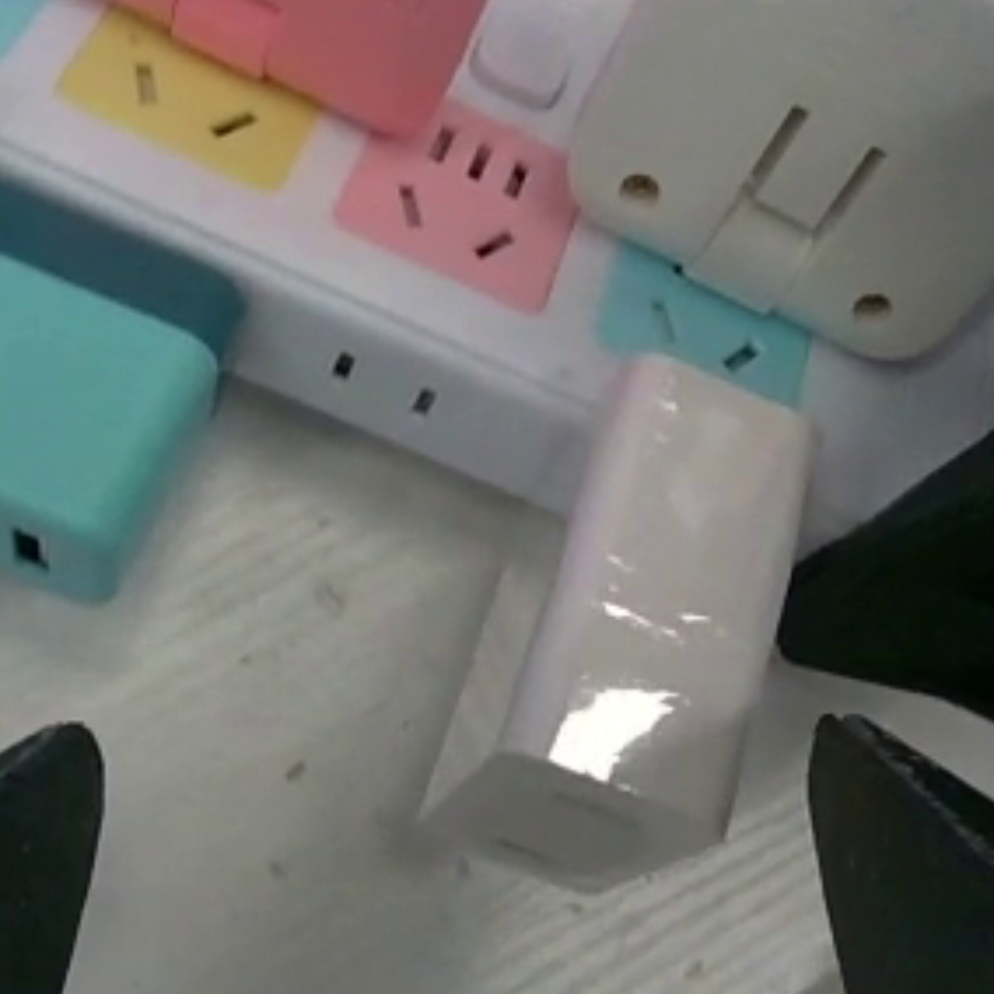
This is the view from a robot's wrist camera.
> Suppose the teal plug at [26, 414] gets bumped leftward in the photo. Does that move it toward the centre?
No
> Rotate this image 180 degrees: would the long white charger at [624, 617] then appear lower than the teal plug at [26, 414]?
No
> Hooking the cream square adaptor at [827, 110] and towing it rightward across the picture would take it which way, away from the centre or toward the centre?
Away from the centre
> In a mirror-image copy of this picture, where would the teal plug at [26, 414] be relative to the cream square adaptor at [827, 110]: left or right?
Right
